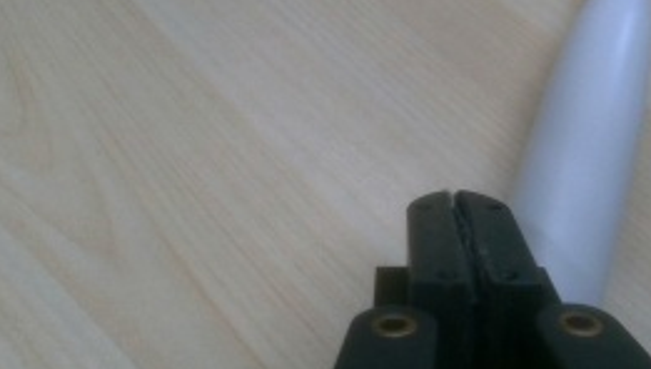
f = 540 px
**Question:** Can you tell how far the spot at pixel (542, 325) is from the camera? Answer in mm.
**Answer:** around 66 mm

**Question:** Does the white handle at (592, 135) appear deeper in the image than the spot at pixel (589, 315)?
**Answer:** yes

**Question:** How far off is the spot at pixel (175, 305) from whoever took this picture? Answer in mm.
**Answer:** around 134 mm

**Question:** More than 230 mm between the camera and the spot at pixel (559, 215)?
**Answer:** no

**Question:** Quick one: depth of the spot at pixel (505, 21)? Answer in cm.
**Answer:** around 15.9 cm

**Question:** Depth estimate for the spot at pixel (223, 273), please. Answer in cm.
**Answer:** around 13.6 cm

